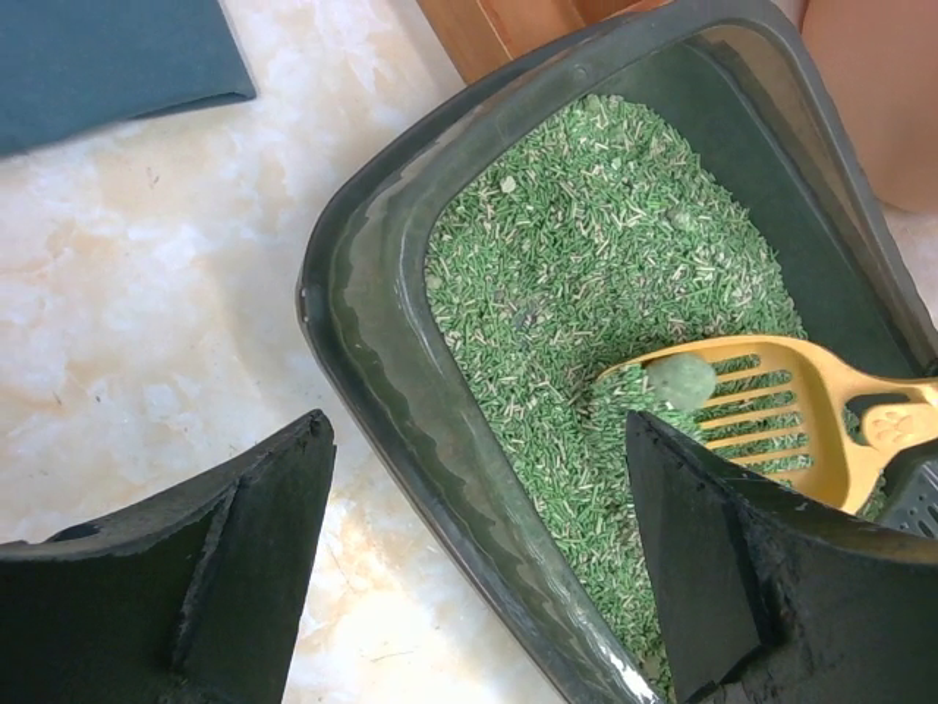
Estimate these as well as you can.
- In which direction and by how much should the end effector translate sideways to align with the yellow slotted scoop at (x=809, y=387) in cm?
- 15.0 cm right.
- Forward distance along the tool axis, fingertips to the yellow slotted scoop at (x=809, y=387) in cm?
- About 7.5 cm.
